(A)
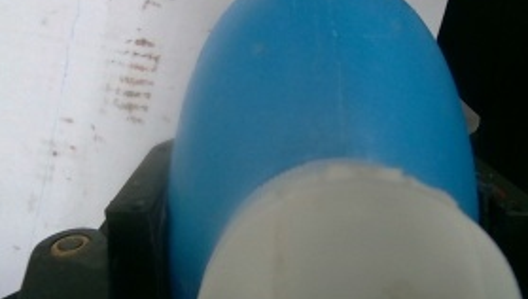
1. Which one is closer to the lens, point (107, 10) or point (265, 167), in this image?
Point (265, 167).
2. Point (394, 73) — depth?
3 inches.
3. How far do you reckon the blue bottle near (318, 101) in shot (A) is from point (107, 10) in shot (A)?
13 inches.
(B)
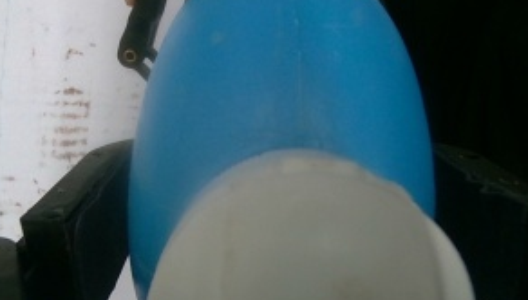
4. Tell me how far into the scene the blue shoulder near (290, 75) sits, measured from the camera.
3 inches.
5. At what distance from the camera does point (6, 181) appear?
13 inches.
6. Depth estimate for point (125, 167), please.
4 inches.
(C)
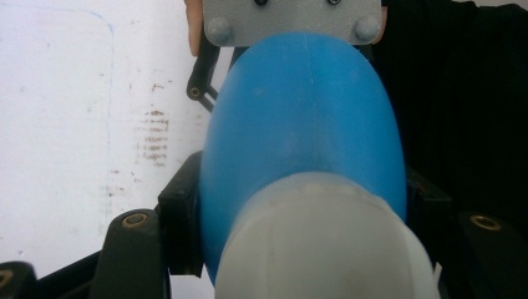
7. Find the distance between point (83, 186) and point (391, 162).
15 inches.
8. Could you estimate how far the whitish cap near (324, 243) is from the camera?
2 inches.
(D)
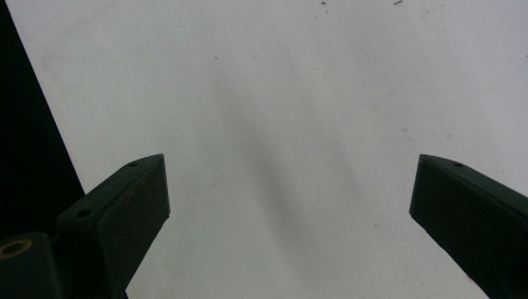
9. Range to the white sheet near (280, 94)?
6 inches.
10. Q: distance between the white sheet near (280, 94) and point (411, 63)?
3 inches.
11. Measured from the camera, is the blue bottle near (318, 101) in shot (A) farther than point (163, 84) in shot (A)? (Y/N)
N.
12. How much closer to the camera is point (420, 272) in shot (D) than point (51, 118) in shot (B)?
7 inches.
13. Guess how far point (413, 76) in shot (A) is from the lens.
3 inches.
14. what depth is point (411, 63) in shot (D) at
6 inches.
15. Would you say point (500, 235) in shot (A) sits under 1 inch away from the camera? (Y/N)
N.
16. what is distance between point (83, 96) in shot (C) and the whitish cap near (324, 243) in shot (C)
15 inches.
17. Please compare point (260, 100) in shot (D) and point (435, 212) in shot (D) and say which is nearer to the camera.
Point (435, 212) in shot (D).
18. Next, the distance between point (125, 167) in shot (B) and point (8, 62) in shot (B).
12 inches.
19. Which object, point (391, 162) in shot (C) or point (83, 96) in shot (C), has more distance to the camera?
Point (83, 96) in shot (C).
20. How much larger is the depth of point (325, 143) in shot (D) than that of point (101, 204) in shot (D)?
4 inches.
